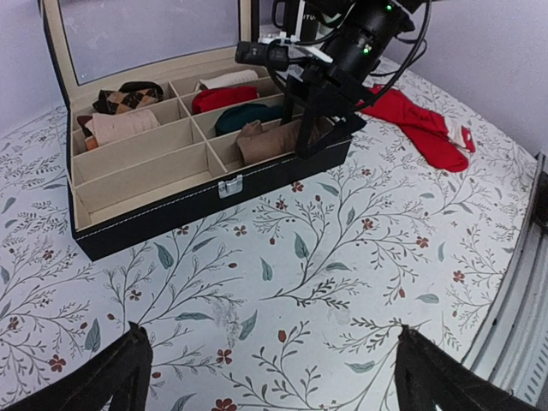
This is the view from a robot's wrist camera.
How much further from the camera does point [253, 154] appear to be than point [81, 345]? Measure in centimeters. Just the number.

11.7

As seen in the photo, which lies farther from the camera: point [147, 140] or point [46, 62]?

point [46, 62]

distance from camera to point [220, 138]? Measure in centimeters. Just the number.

32.9

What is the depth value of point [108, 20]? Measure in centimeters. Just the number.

37.7

